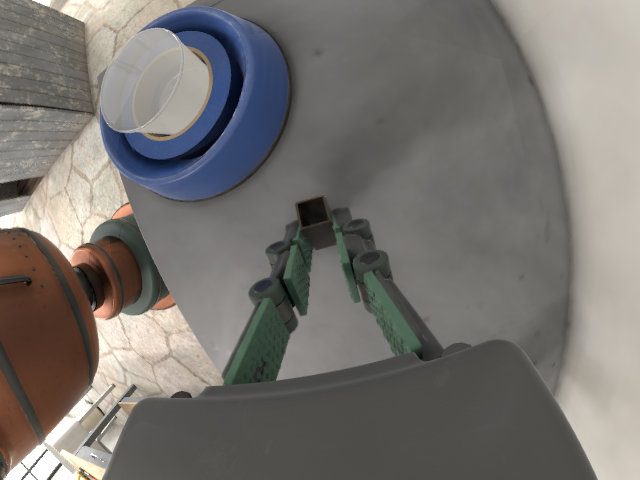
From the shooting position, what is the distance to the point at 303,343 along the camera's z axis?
0.261 metres

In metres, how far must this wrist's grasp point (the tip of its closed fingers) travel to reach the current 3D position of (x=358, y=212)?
0.069

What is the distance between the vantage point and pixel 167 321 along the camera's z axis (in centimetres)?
132.9

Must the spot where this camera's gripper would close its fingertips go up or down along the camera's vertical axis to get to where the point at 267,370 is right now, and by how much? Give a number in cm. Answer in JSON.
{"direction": "down", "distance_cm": 4.8}

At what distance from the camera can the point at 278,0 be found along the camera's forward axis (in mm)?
180

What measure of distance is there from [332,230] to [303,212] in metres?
0.025

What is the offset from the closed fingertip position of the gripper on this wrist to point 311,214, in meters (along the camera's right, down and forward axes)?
(-0.007, -0.020, 0.018)

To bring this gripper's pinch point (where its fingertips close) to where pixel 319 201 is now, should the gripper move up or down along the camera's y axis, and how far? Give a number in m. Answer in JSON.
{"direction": "up", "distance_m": 0.027}

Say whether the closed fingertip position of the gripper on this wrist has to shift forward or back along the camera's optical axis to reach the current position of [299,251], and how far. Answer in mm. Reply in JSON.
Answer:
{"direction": "back", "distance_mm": 20}

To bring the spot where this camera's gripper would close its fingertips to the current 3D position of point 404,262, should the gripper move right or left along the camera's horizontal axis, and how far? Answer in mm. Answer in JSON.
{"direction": "right", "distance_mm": 76}

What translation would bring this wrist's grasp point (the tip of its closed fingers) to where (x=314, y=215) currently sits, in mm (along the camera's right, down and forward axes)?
(-5, -19, 20)

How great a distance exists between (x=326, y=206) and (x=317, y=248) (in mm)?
46

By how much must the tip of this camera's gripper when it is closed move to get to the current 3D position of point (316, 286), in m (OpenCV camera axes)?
(-0.004, 0.042, 0.074)

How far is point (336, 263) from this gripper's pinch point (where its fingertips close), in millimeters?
72

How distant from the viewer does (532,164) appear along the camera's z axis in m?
0.202

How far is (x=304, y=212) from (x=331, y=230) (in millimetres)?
24

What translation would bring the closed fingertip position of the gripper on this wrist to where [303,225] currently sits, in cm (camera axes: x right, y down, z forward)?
(-1.2, -1.1, 0.1)

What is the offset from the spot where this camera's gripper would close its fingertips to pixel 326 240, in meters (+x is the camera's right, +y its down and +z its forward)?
(0.003, -0.001, 0.019)

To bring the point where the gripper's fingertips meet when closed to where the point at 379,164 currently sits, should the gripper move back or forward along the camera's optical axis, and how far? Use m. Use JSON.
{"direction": "forward", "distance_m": 0.045}

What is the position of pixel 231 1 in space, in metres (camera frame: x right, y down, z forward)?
(-0.089, -0.239, 0.181)
